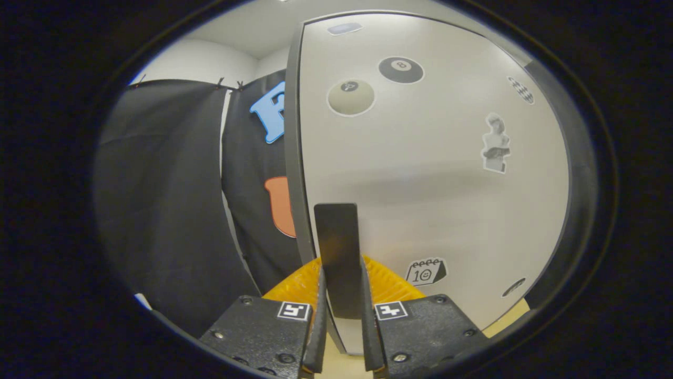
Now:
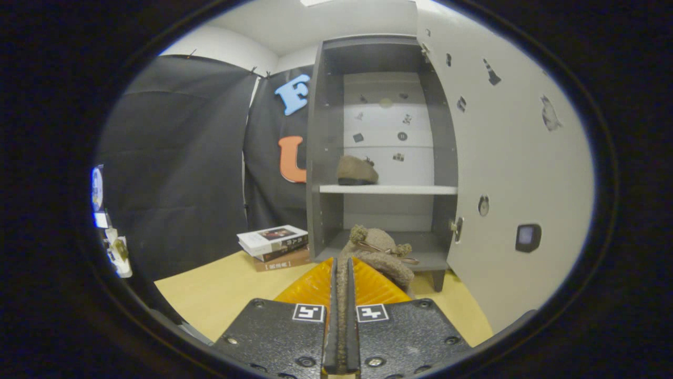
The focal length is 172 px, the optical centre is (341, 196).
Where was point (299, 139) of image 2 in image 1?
[286, 179]
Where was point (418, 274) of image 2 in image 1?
hidden
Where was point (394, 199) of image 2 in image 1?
hidden
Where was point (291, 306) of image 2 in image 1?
on the gripper
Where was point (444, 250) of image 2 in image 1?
hidden
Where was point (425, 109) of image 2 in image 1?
hidden
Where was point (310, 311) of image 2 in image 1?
on the gripper
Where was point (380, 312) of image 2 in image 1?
on the gripper
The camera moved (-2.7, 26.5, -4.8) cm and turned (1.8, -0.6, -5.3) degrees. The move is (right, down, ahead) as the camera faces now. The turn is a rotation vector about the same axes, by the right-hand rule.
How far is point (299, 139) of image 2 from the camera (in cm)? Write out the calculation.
In image 1: (286, 179)
Lens distortion: too large to triangulate
Depth ≈ 87.7 cm
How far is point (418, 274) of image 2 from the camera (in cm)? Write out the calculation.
In image 1: hidden, so can't triangulate
Depth ≈ 45.0 cm
